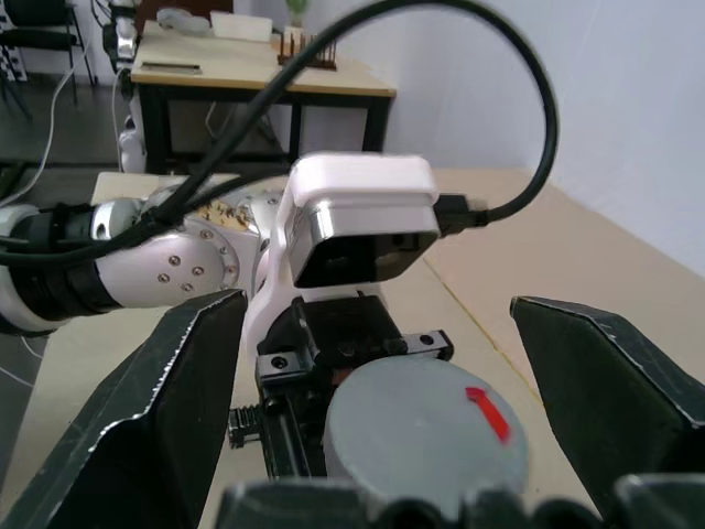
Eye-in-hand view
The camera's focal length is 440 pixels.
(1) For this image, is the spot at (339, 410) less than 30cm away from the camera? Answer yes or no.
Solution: yes
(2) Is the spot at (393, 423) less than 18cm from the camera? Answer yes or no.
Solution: yes
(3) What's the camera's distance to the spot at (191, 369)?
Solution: Close to 6.9cm.
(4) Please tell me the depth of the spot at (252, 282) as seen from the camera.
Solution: The spot at (252, 282) sits about 22.5cm away.
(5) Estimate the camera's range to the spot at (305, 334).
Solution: 15.2cm from the camera.
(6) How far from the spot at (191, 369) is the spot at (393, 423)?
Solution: Roughly 5.3cm in a straight line.
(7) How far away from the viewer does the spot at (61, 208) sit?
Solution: I'd say 22.2cm.
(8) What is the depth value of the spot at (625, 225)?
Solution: Roughly 67.4cm from the viewpoint.
